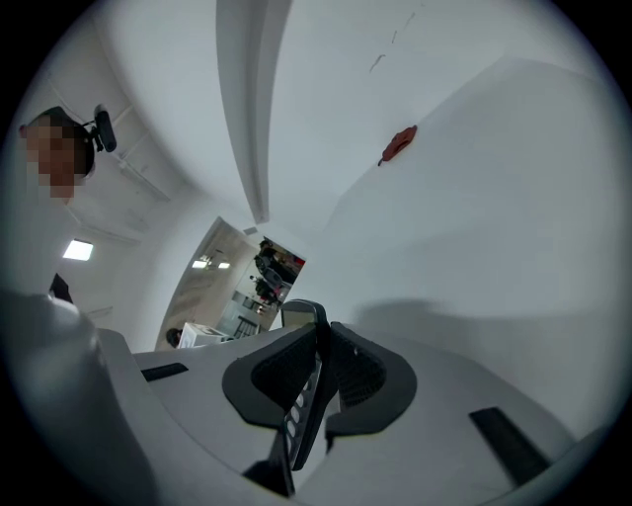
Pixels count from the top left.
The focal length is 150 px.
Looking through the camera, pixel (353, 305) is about 0.24 metres away.
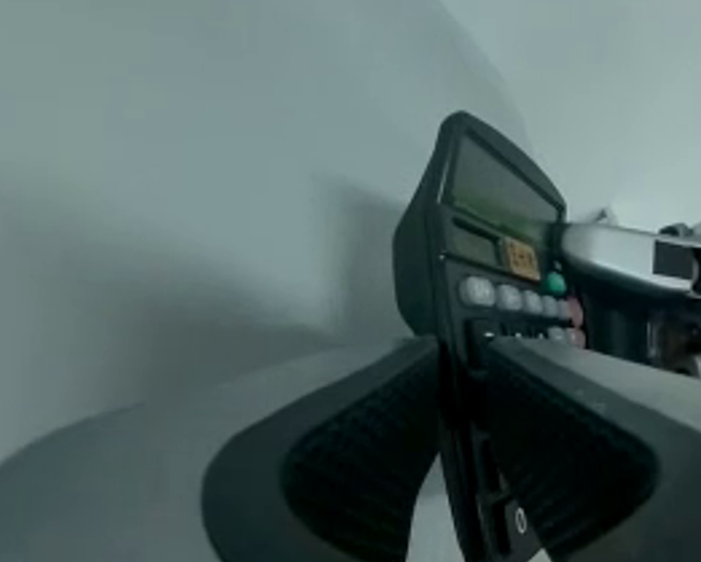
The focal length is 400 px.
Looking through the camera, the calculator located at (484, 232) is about 0.15 metres away.
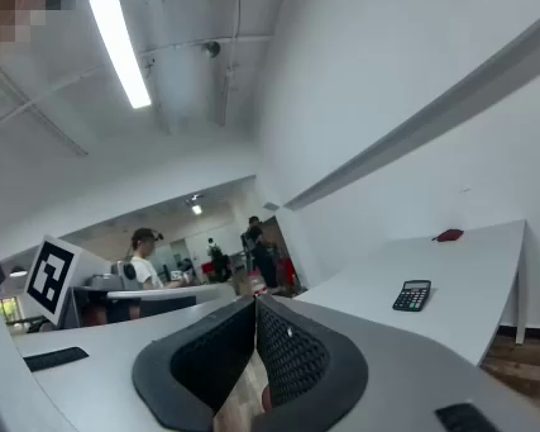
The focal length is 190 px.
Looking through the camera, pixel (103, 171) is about 1.85 metres away.
